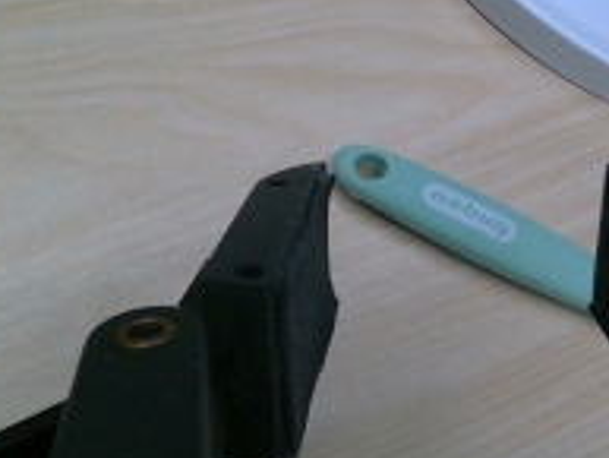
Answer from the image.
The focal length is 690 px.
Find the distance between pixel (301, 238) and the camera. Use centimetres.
9.0 centimeters.
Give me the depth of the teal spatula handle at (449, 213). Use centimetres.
15.6 centimeters.
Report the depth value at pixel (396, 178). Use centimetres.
15.9 centimeters.
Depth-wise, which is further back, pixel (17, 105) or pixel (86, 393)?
Pixel (17, 105).
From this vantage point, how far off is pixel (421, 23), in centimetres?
19.6 centimeters.
